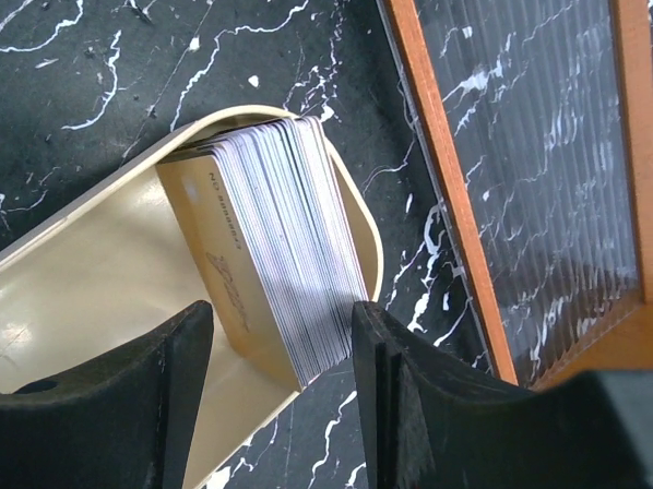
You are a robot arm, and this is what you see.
How far are the fingers' ends from the tan tray at (105, 269)? Tell me briefly. -> approx 69 mm
